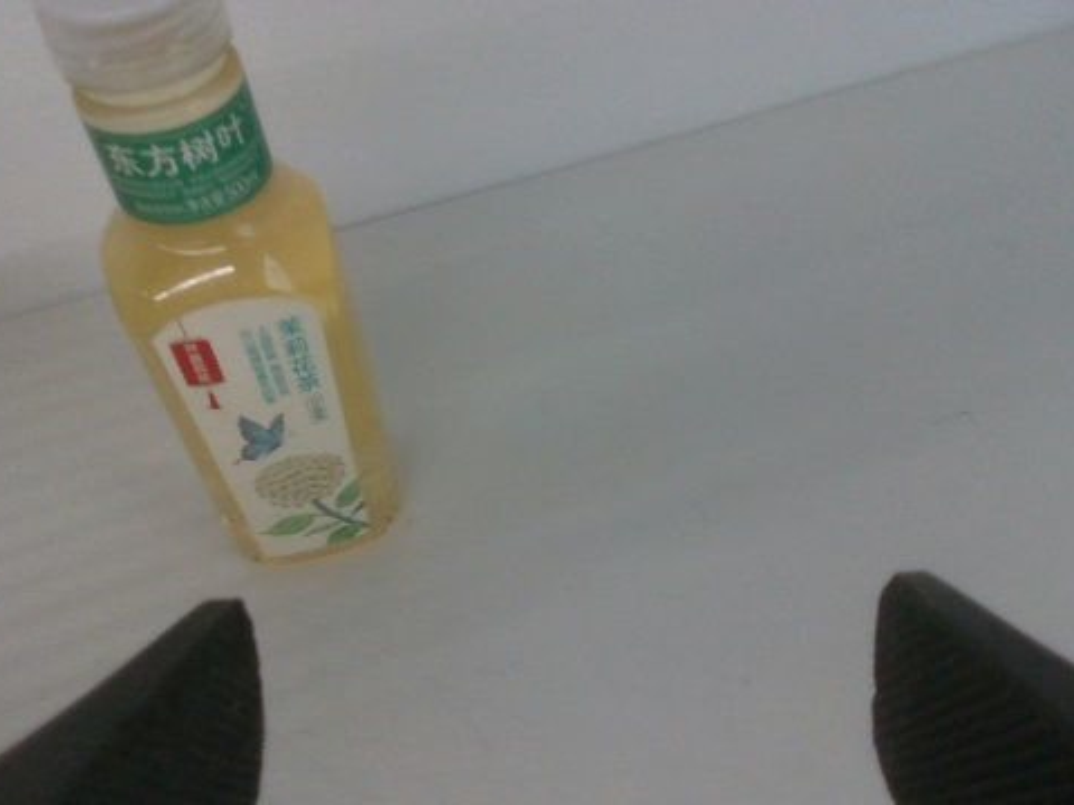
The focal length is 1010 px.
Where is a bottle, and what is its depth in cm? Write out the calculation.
Position in the image: (224, 278)
Endpoints: (113, 296), (332, 234)
Size in the image = √((332 - 113)² + (296 - 234)²) = 228 px
True size ≈ 5.8 cm
Distance from the camera = focal length · true size / size in the image = 1010 · 5.8 / 228 = 25.7 cm
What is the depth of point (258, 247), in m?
0.259
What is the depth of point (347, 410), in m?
0.311
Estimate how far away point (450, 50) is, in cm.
43.0
